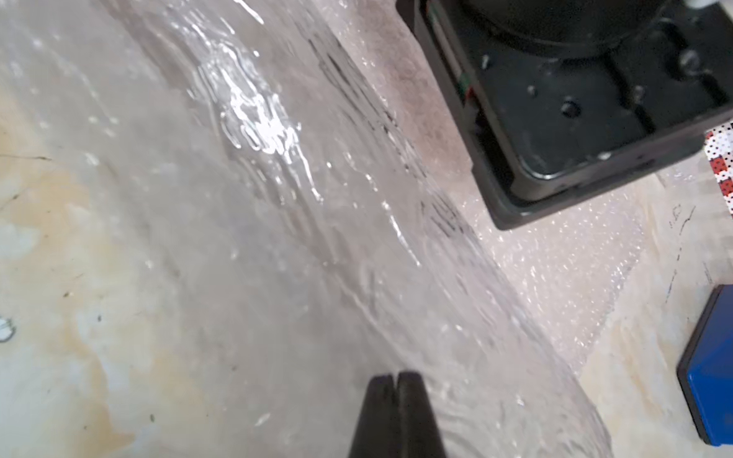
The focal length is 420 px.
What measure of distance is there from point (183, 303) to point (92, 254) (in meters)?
0.03

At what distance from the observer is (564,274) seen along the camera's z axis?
280 millimetres

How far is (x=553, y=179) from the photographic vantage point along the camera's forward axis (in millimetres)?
91

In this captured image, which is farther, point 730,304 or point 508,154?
point 730,304

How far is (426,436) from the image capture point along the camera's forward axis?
0.258 ft

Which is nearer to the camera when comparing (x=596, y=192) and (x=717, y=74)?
(x=717, y=74)

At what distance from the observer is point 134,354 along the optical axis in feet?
0.46

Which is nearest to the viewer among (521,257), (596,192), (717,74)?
(717,74)

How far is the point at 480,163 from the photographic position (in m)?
0.11

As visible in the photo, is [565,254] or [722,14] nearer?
[722,14]

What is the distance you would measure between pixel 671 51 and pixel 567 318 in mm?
211

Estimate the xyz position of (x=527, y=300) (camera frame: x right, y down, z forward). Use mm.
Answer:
(98, 39, 254)

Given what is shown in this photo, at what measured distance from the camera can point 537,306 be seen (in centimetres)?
25.9

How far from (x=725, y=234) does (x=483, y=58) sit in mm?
546

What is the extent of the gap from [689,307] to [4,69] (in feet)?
1.64

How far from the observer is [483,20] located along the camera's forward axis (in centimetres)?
9.8

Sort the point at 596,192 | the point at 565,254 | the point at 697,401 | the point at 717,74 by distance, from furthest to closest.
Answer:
the point at 697,401
the point at 565,254
the point at 596,192
the point at 717,74

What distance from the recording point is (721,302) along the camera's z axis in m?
0.39

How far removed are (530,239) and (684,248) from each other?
250 millimetres

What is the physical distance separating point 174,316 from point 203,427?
0.04 metres

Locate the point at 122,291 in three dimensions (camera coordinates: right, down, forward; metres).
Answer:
(-0.076, 0.017, 0.140)

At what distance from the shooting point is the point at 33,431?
0.13 m

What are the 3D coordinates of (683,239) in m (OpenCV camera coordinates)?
(0.318, 0.009, 0.402)
